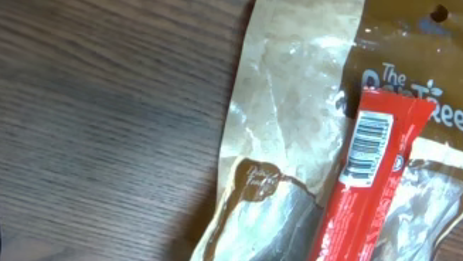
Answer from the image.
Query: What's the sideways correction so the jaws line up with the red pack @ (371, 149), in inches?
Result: Looks like 2 in right.
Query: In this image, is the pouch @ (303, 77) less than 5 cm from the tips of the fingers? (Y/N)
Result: N.
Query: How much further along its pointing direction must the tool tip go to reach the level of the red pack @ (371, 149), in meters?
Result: Around 0.08 m forward.
